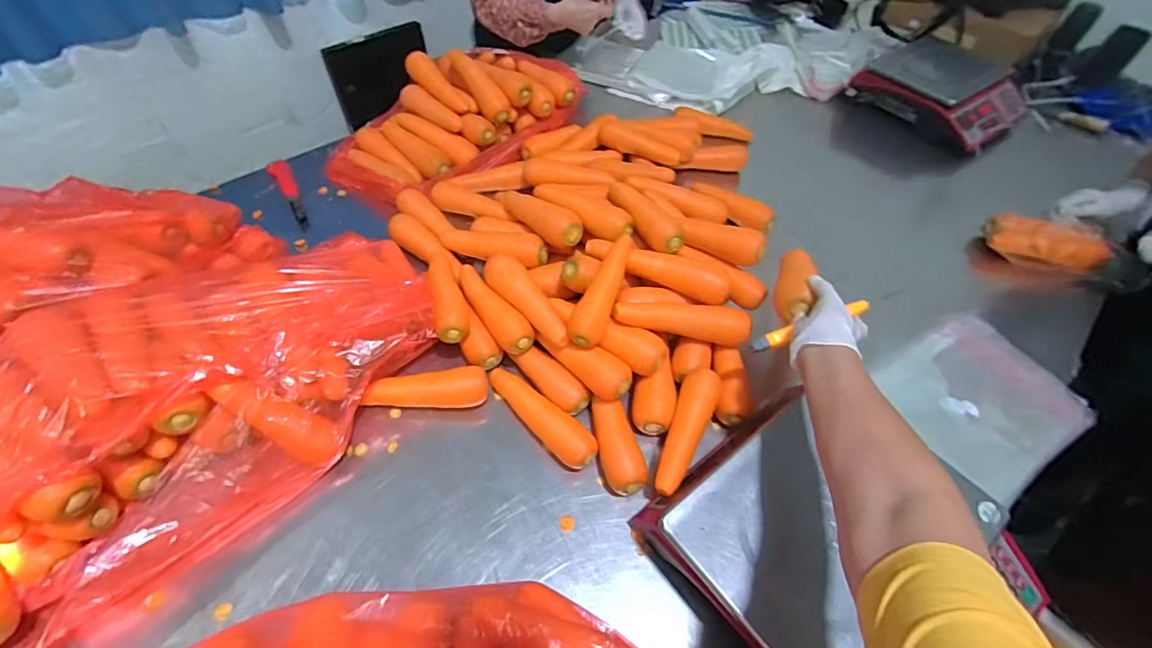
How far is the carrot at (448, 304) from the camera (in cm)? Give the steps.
Opposite edges: (442, 255), (456, 344)
Physical size parallel to the image plane ≈ 13.1 cm
Size in the image = √((456 − 442)² + (344 − 255)²) = 90 px
Focal length ≈ 490 px
Distance from the camera = focal length × physical size ÷ size in the image = 490 × 13.1 ÷ 90 = 71.3 cm
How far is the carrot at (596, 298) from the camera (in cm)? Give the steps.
Opposite edges: (632, 239), (576, 345)
Physical size parallel to the image plane ≈ 16.4 cm
Size in the image = √((632 − 576)² + (345 − 239)²) = 120 px
Distance from the camera = focal length × physical size ÷ size in the image = 490 × 16.4 ÷ 120 = 67.0 cm
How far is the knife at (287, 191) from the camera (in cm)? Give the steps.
Opposite edges: (270, 163), (308, 226)
Physical size parallel to the image plane ≈ 14.1 cm
Size in the image = √((308 − 270)² + (226 − 163)²) = 74 px
Distance from the camera = focal length × physical size ÷ size in the image = 490 × 14.1 ÷ 74 = 93.4 cm
